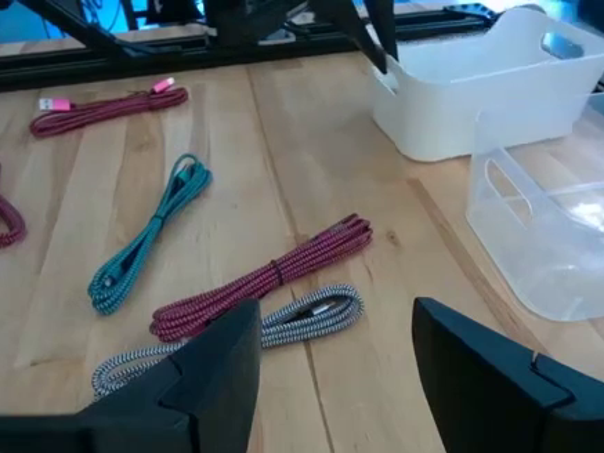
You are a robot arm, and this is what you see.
the white plastic bin at [431, 101] offset from gripper (L/R) - right 4 inches
jaw tips to the white plastic bin at [431, 101] forward along the gripper's axis - 11 inches
